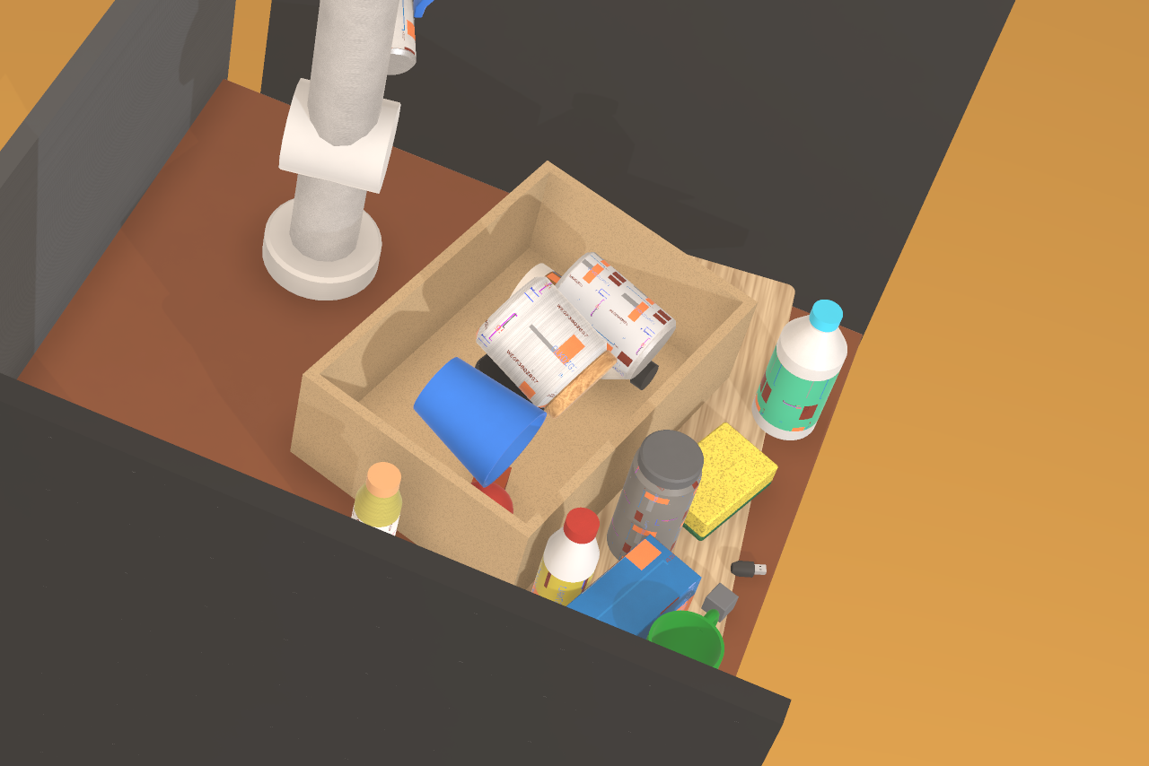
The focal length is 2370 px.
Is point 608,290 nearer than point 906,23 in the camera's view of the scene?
Yes

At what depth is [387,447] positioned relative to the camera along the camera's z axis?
2139mm

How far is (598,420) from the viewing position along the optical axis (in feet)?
7.659

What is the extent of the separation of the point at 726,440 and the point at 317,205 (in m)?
0.459

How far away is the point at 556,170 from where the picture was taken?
2.369 m

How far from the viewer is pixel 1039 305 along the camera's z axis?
3.802 m

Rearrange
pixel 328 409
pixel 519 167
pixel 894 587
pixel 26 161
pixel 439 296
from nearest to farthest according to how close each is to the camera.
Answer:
pixel 26 161 → pixel 328 409 → pixel 439 296 → pixel 519 167 → pixel 894 587

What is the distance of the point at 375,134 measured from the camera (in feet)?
7.277

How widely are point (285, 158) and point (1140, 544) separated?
5.837 ft

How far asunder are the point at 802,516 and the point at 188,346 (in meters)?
1.370

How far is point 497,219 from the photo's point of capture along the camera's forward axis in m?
2.319

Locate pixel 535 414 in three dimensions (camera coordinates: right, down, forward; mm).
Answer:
(-35, 29, 2149)

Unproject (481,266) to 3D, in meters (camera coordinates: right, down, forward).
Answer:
(-0.093, -0.116, 2.363)

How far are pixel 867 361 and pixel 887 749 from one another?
0.682 m

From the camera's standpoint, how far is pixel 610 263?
239.3 cm

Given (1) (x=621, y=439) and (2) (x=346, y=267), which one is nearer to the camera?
(1) (x=621, y=439)

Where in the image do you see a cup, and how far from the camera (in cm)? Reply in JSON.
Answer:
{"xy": [478, 419], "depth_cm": 213.8}

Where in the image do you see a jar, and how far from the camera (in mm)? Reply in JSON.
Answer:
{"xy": [546, 346], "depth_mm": 2163}

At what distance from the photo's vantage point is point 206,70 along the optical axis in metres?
2.448
